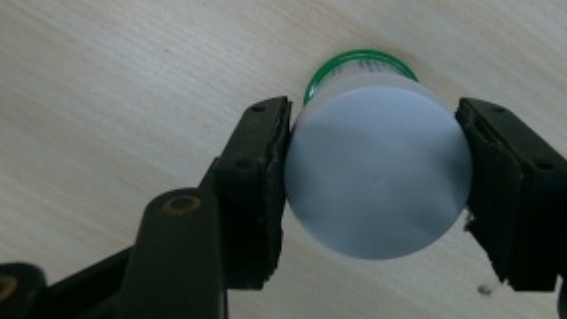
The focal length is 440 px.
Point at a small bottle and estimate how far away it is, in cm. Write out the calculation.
Position in the image: (378, 160)
Opposite edges: (305, 227), (436, 96)
Span in pixels = √((436 − 305)² + (227 − 96)²) = 185 px
Actual span ≈ 3.6 cm
Depth = focal length × actual span / span in pixels = 440 × 3.6 / 185 = 8.6 cm
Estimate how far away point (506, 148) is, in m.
0.077
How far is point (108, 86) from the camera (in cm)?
14.5
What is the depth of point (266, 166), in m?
0.074
